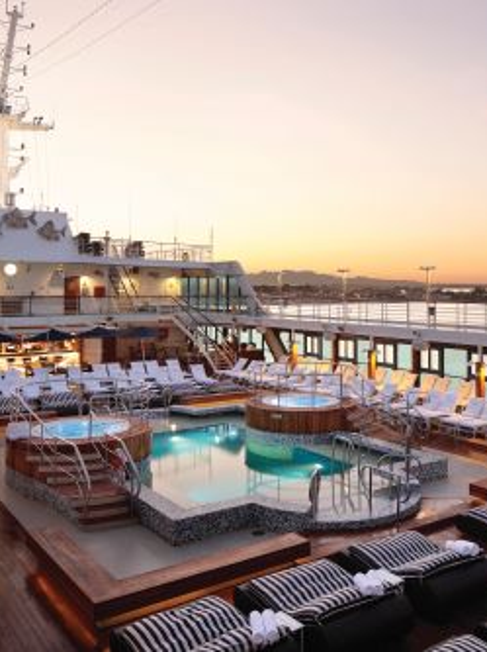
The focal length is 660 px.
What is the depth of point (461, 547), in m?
5.354
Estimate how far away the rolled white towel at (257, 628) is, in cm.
406.4
